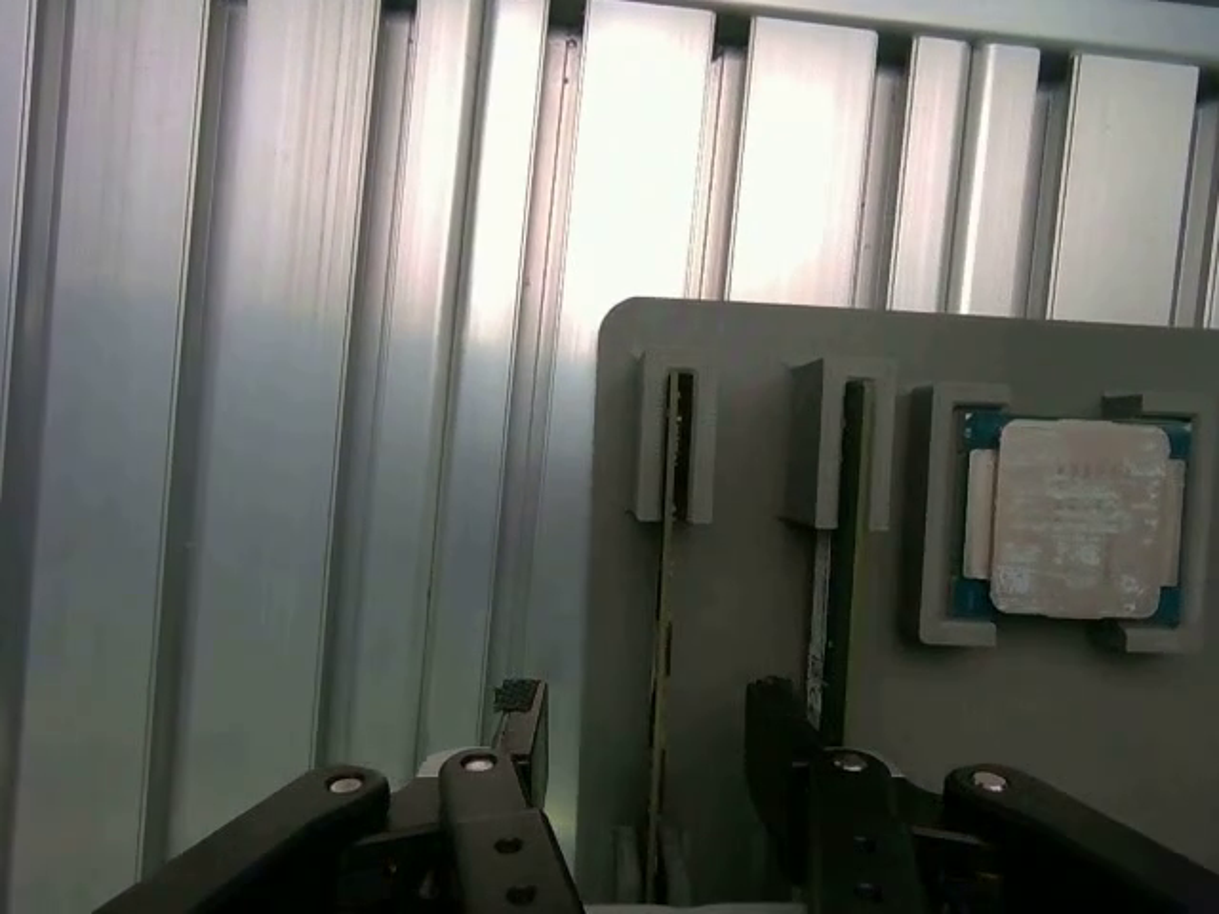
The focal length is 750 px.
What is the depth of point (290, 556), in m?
0.18
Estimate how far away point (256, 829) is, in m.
0.09
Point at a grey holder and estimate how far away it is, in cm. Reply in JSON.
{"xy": [743, 570], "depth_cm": 17.3}
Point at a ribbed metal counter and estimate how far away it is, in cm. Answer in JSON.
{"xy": [288, 478], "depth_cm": 17.8}
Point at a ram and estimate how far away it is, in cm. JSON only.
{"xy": [665, 650], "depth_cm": 16.7}
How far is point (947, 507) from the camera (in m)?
0.16
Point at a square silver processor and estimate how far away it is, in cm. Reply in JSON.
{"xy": [1082, 518], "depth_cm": 16.3}
